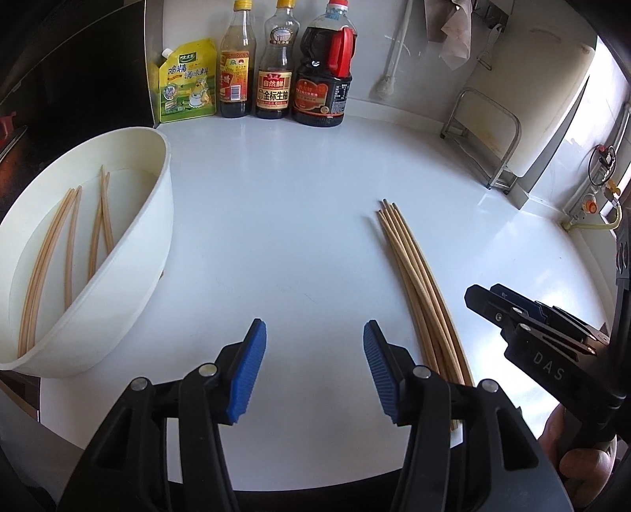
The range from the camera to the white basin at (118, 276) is 0.11 m.
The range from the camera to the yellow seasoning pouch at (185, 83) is 0.33 m.
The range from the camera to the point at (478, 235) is 0.29 m.
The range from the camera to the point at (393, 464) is 0.12 m.
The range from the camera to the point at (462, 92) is 0.38 m.
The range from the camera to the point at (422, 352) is 0.18 m.
